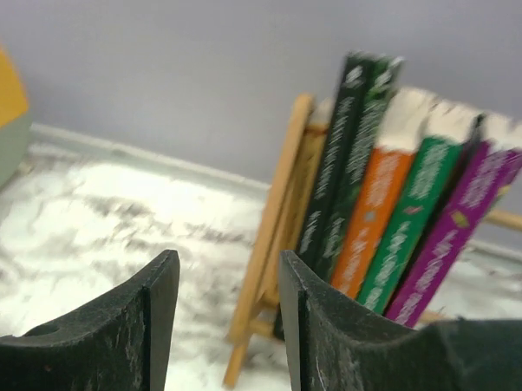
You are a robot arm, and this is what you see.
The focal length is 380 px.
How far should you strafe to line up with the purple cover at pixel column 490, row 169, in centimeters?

Right 16.3 cm.

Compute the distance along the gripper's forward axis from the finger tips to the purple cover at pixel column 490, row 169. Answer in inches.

Around 3.4 in.

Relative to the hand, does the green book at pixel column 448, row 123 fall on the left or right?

Right.

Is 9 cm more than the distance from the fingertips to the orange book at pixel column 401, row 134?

No.

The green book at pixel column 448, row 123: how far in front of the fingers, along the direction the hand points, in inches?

Around 5.1 in.

